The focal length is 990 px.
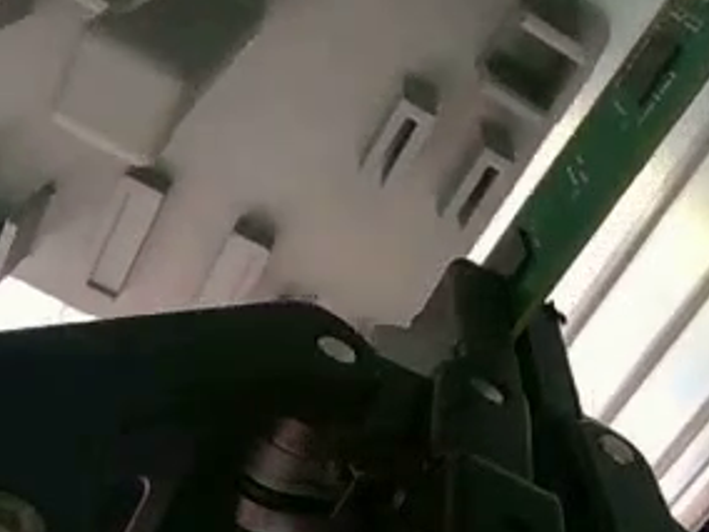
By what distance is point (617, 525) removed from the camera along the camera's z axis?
4.25 inches

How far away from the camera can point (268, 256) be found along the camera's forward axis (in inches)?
16.57

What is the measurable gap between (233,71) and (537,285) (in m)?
0.261

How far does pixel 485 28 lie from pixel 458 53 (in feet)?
0.045

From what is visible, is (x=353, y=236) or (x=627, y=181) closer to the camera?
(x=627, y=181)

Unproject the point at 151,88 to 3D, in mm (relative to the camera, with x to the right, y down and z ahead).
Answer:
(-50, -43, 256)

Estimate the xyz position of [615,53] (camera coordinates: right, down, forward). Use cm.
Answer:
(10.1, -8.1, 38.5)

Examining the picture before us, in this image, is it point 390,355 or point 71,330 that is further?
point 390,355

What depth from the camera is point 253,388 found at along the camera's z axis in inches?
4.10

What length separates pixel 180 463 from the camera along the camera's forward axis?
0.334 ft

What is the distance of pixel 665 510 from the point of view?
11.8 cm

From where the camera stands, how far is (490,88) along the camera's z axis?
0.351 meters

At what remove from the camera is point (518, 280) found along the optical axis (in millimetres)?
160

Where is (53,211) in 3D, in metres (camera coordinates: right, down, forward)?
(-0.123, -0.021, 0.424)

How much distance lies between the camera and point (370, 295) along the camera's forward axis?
16.85 inches

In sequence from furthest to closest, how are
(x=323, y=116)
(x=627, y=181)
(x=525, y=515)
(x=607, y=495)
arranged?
1. (x=323, y=116)
2. (x=627, y=181)
3. (x=607, y=495)
4. (x=525, y=515)

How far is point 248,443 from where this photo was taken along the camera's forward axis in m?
0.109

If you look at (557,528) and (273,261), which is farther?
(273,261)

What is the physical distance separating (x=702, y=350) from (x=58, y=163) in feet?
0.938

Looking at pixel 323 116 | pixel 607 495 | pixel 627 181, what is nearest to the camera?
pixel 607 495

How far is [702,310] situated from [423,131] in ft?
0.503

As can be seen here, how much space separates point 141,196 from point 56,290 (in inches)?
2.63
